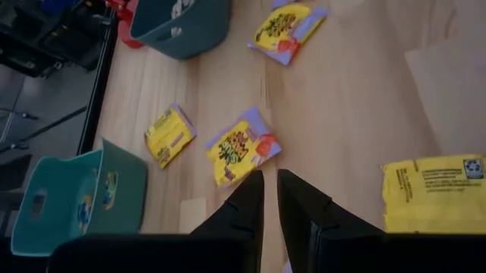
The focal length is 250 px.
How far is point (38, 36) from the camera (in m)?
2.538
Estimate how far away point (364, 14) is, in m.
0.259
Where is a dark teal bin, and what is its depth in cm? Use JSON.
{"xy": [203, 21], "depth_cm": 32.6}
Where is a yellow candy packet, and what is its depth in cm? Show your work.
Pixel: (171, 133)
Endpoints: (151, 152), (186, 117)
Size in the image = sqrt((186 - 151)^2 + (152 - 117)^2) = 49 px
Real size: about 7.3 cm
Depth = focal length * real size / size in the image = 250 * 7.3 / 49 = 37.2 cm
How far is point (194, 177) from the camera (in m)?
0.314
